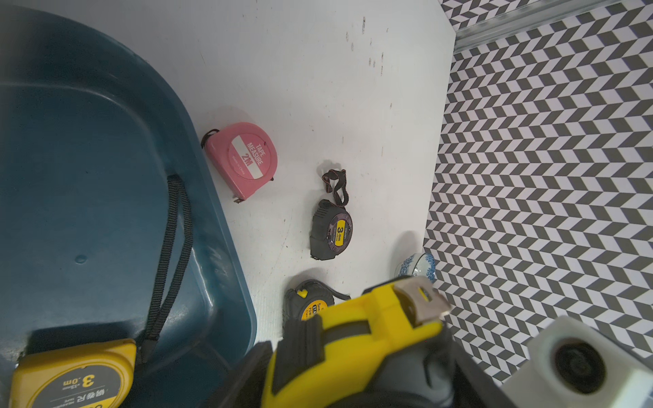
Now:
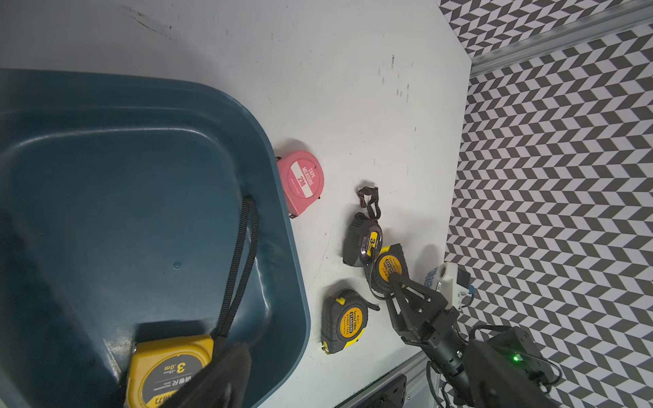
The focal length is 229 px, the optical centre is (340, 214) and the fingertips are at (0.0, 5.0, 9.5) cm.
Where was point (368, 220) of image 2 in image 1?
[334, 207]
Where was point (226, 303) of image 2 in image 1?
[156, 302]
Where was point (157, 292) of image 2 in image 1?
[54, 292]
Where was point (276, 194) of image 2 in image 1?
[199, 173]
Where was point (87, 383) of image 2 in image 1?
out of view
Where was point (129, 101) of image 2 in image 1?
out of view
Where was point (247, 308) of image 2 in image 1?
[185, 305]
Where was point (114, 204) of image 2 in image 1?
out of view
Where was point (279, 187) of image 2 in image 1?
[204, 164]
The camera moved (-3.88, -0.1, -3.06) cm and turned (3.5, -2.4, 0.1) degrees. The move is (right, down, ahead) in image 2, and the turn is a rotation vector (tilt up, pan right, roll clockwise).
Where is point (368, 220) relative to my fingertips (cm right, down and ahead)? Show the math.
Same point in image 1: (334, 207)
Lens distortion: small
Without the rotation = (334, 207) rotated by (-3.5, 2.4, -0.1) degrees = (344, 221)
Parallax in x = 344 - 368 = -24 px
Pixels from centre = 344 - 340 = 4 px
Depth = (focal length * move right - pixels from centre * move ahead) / parallax = (229 * (-3.88) - 4 * (-3.06)) / (-24) = (-888.52 - (-12.24)) / (-24) = -876.28 / (-24) = 36.5 cm
Right of the camera = (x - centre x) * depth / focal length = (368 - 340) * 36.5 / 229 = 4.5 cm
Down from the camera = (y - centre y) * depth / focal length = (220 - 214) * 36.5 / 229 = 1.0 cm
Offset = (right, down, depth) - fingertips = (4.5, 1.0, 36.5) - (0.0, 5.0, 9.5) = (4.5, -4.0, 27.0) cm
Between the fingers? no
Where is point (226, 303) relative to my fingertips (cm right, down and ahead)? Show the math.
Same point in image 1: (156, 302)
Lens distortion: small
Without the rotation = (156, 302) rotated by (-3.5, 2.4, -0.1) degrees = (167, 316)
Parallax in x = 167 - 226 = -59 px
Pixels from centre = 167 - 340 = -173 px
Depth = (focal length * move right - pixels from centre * move ahead) / parallax = (229 * (-3.88) - (-173) * (-3.06)) / (-59) = (-888.52 - 529.38) / (-59) = -1417.9 / (-59) = 24.0 cm
Right of the camera: about -12.0 cm
Down from the camera: about 8.8 cm
Offset = (right, down, depth) - fingertips = (-12.0, 8.8, 24.0) - (0.0, 5.0, 9.5) = (-12.0, 3.8, 14.5) cm
Between the fingers? no
